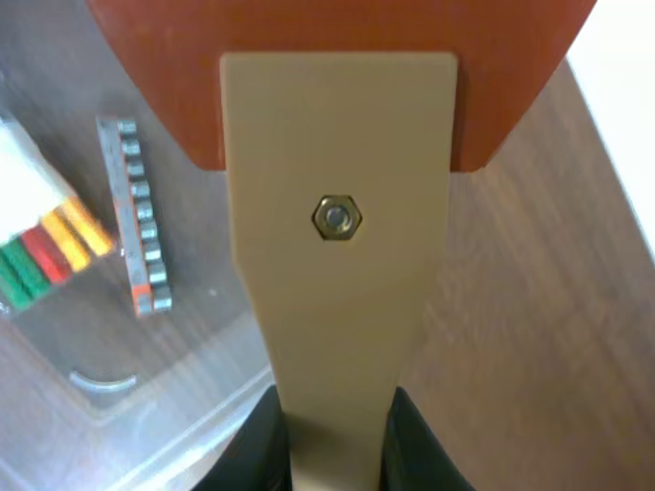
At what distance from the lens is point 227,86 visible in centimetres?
6.4

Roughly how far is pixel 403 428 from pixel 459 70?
0.056 metres

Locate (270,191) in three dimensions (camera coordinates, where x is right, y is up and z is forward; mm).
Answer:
(-9, 8, 69)

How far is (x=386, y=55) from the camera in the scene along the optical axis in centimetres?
6.2

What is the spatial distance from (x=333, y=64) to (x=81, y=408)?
300 millimetres

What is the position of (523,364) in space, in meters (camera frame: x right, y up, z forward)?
(0.182, -0.111, 0.407)

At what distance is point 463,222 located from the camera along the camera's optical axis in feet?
1.234

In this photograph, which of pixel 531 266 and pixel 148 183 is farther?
pixel 531 266

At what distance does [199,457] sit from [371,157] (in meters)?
0.307

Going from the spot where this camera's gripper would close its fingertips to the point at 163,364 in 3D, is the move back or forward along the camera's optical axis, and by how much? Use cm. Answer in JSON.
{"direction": "forward", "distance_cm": 20.3}

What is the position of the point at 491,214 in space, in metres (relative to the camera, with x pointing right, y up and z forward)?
(0.144, 0.027, 0.386)

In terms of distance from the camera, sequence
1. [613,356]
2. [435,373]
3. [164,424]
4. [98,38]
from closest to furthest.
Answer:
[98,38], [164,424], [435,373], [613,356]

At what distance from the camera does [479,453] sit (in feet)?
1.296

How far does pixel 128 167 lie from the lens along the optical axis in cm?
28.2

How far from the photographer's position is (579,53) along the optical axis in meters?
0.390

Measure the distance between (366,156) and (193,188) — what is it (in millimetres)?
251

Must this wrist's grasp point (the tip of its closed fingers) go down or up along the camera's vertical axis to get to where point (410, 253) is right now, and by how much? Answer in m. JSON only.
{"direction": "up", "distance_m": 0.033}

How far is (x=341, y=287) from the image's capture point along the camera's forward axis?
0.074 meters

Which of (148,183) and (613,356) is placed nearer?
(148,183)

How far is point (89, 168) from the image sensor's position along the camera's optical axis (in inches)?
10.84

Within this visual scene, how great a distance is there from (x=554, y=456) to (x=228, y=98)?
48.9 centimetres

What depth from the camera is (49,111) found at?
26.6 centimetres

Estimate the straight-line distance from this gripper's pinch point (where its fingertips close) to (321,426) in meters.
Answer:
0.013

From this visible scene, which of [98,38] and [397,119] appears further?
[98,38]

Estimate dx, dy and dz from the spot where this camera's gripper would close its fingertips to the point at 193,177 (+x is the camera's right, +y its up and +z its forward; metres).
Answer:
(-0.091, 0.080, 0.202)

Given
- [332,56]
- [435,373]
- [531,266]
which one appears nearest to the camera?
[332,56]

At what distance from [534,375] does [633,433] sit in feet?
0.536
